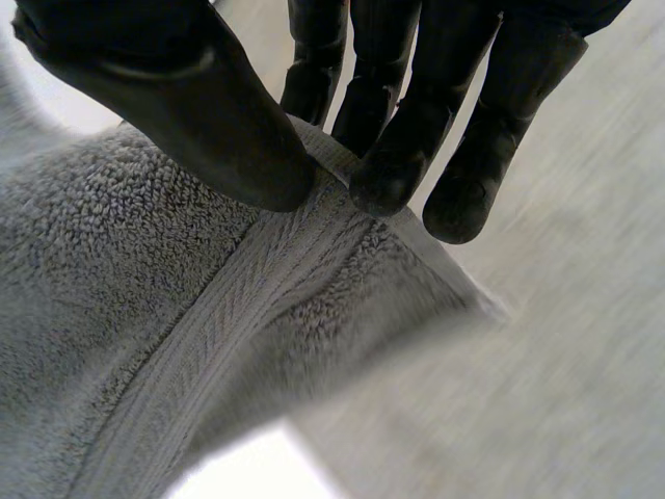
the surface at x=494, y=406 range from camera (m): 0.610
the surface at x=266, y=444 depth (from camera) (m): 0.632
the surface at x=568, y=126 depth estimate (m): 0.627
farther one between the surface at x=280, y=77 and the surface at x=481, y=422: surface at x=280, y=77
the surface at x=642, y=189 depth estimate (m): 0.580
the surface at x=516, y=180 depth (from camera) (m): 0.644
